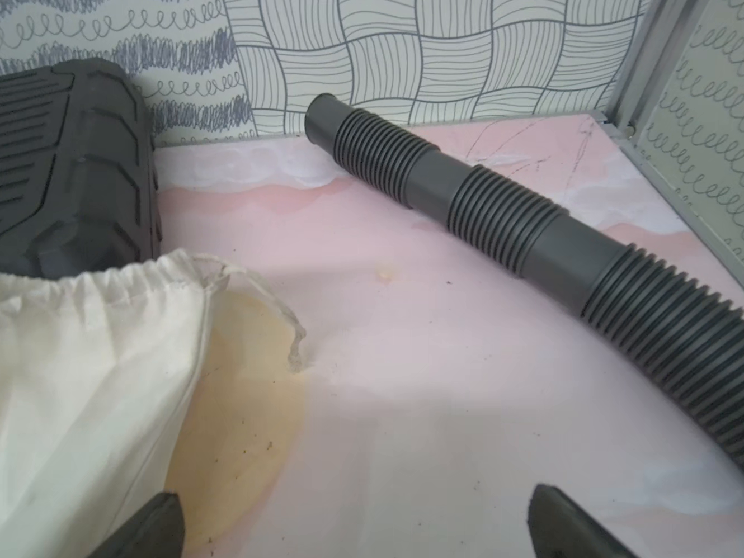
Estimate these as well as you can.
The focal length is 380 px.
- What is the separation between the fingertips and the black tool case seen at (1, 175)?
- roughly 0.262 metres
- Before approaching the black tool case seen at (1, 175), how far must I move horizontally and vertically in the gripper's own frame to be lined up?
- 0.203 metres left; 0.050 metres up
